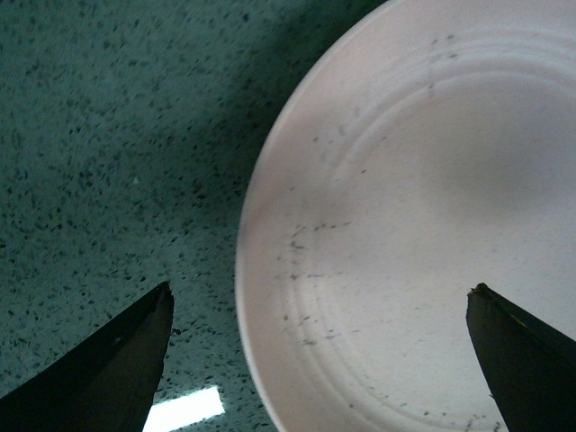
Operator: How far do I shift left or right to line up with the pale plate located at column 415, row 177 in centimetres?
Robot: 4.5 centimeters to the right
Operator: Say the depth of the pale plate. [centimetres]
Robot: Approximately 15.1 centimeters
